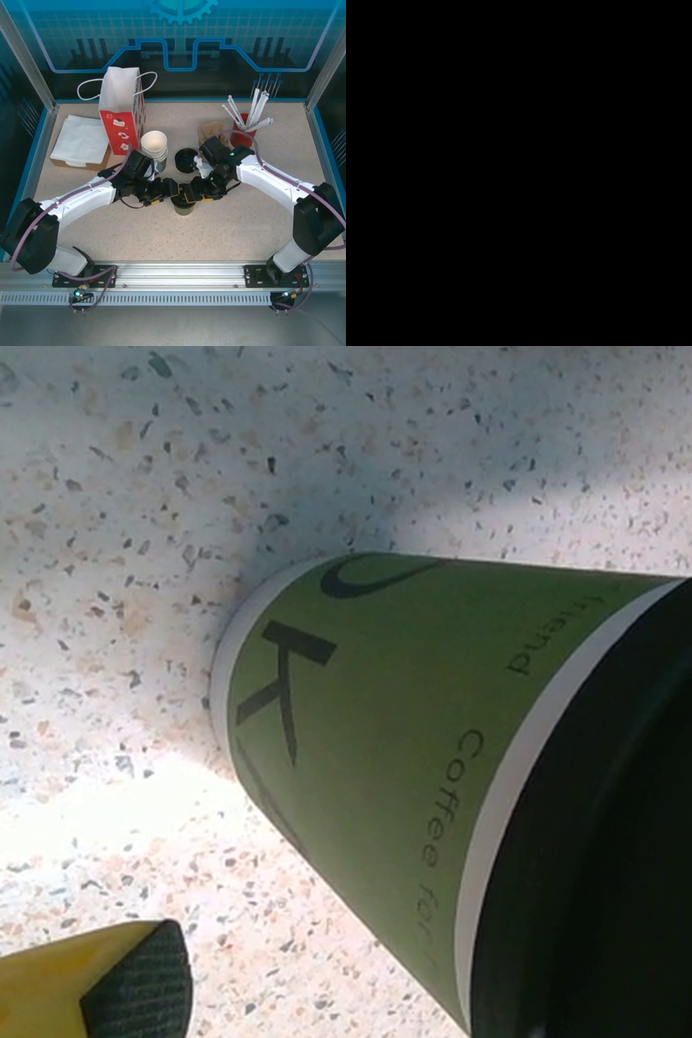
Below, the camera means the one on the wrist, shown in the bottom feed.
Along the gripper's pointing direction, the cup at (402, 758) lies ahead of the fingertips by 2.4 cm.
